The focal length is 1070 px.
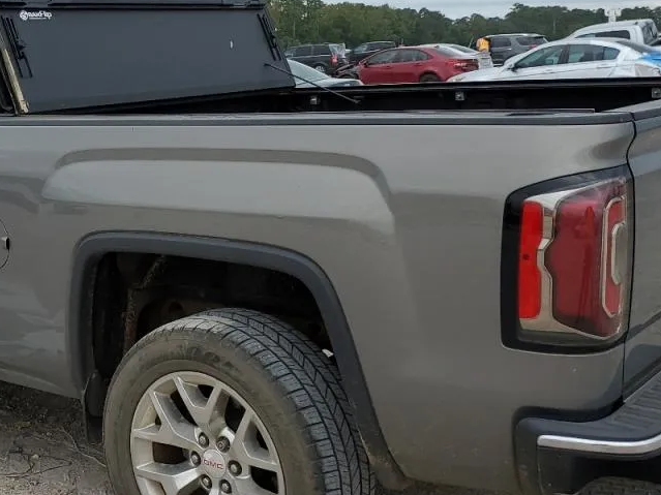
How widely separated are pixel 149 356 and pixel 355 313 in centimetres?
70

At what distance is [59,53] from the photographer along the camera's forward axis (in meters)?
3.97

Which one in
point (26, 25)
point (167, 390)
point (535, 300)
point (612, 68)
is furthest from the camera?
point (612, 68)

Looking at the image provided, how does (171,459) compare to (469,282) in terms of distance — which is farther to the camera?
(171,459)

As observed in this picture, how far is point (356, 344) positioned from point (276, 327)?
0.32m

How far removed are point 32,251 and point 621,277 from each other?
185 cm

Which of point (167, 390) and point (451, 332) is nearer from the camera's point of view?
point (451, 332)

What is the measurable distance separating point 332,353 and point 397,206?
24.9 inches

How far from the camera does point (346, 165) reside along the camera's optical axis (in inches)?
110

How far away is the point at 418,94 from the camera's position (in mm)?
4953

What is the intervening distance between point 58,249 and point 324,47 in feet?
153

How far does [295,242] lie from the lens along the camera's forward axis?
9.37 feet

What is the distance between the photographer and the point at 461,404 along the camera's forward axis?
8.90 ft

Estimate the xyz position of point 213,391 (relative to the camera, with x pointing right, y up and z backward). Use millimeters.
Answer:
(-336, -413, -3066)

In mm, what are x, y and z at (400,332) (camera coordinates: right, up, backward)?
(175, -214, -2752)

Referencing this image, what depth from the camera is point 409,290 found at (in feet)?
8.88

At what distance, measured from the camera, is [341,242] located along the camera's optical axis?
9.13 feet

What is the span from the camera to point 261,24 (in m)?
5.20

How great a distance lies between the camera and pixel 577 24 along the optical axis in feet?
209

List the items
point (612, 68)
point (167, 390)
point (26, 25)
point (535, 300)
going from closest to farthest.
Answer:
point (535, 300), point (167, 390), point (26, 25), point (612, 68)

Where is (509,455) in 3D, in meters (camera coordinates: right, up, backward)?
(0.43, -0.51, -2.70)

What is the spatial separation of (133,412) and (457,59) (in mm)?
28294

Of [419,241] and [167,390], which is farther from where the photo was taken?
[167,390]
